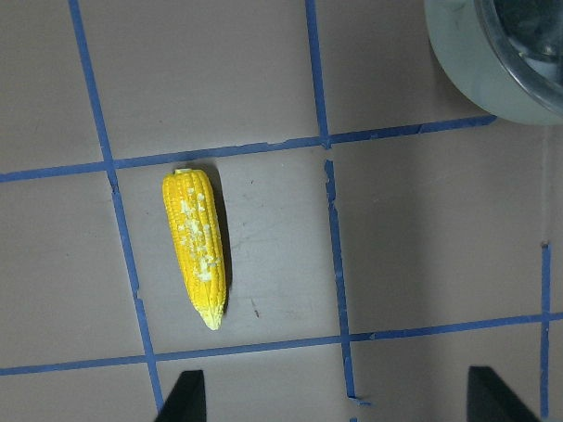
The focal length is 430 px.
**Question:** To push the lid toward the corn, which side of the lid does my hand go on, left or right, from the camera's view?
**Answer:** Right.

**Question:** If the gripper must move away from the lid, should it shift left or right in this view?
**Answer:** Left.

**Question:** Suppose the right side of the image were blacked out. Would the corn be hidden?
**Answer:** No.

